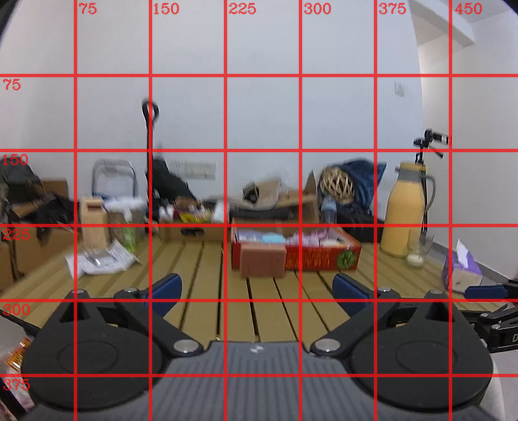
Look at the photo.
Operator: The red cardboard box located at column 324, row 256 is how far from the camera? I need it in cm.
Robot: 55.9 cm
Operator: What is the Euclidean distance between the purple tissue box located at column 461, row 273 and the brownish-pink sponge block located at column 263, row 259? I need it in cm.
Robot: 49.4 cm
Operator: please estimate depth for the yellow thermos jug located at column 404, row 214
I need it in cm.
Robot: 66.0 cm
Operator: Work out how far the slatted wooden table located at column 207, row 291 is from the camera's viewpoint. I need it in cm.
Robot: 44.7 cm
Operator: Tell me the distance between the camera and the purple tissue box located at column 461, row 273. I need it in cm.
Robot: 41.9 cm
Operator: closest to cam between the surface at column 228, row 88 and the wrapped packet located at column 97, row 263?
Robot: the wrapped packet located at column 97, row 263
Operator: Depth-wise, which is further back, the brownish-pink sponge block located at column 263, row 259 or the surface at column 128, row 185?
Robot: the surface at column 128, row 185
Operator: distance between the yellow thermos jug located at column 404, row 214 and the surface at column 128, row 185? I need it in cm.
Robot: 131.4 cm
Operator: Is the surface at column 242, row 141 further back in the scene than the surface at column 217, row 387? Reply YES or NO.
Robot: YES
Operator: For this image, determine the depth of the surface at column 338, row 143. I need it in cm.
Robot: 129.6 cm
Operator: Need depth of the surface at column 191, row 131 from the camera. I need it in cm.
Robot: 119.9 cm
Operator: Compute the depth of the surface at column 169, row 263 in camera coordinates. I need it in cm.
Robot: 55.3 cm
